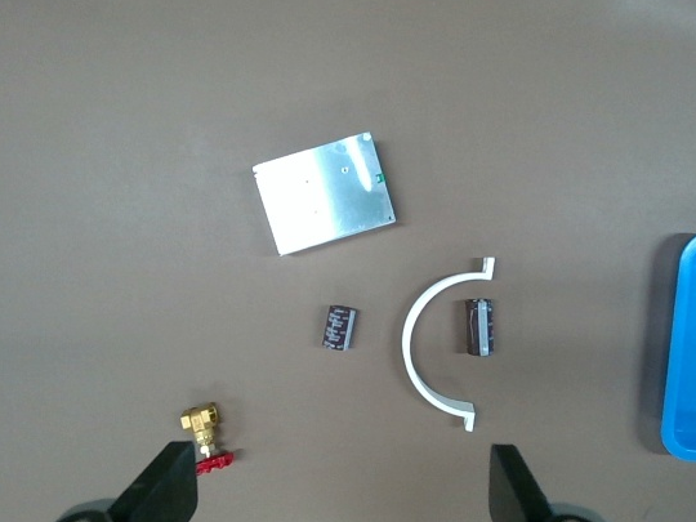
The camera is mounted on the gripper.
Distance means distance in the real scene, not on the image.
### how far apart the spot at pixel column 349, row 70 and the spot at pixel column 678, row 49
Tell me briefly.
Approximately 37.0 centimeters.

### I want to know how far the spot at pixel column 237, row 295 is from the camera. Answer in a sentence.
Its depth is about 58.6 centimeters.

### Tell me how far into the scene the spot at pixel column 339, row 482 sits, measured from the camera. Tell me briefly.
About 59.2 centimeters from the camera.

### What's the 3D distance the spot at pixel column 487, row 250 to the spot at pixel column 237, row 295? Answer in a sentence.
It comes to 29.4 centimeters.

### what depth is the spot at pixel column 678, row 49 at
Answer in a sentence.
It's 54.8 centimeters away.

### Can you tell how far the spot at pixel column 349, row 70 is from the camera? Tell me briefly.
Looks like 56.7 centimeters.

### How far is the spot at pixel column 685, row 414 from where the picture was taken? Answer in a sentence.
That's 56.3 centimeters.

